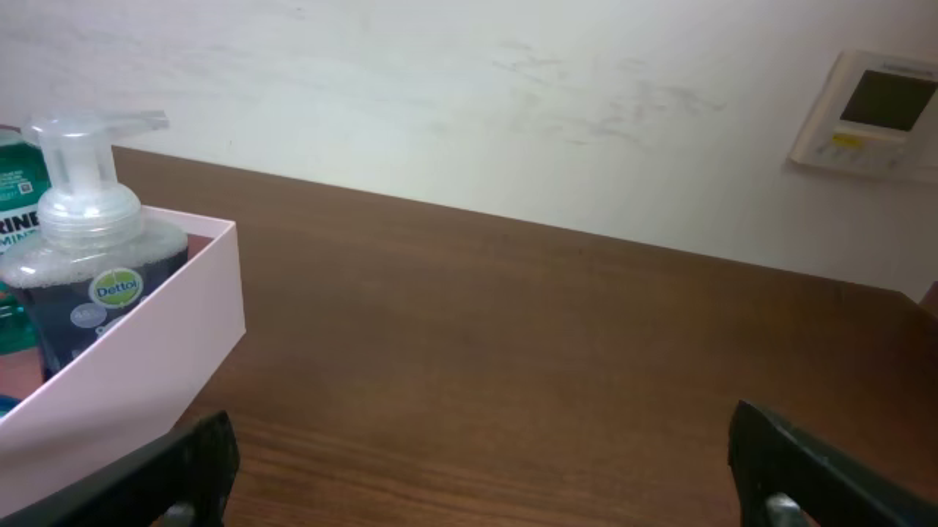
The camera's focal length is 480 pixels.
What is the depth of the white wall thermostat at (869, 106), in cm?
52.8
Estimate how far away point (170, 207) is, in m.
0.509
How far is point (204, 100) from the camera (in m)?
0.602
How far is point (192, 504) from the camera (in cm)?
7.8
